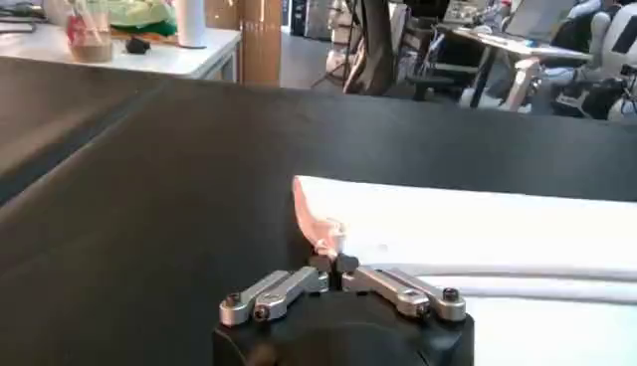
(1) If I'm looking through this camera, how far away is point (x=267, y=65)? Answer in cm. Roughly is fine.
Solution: 220 centimetres
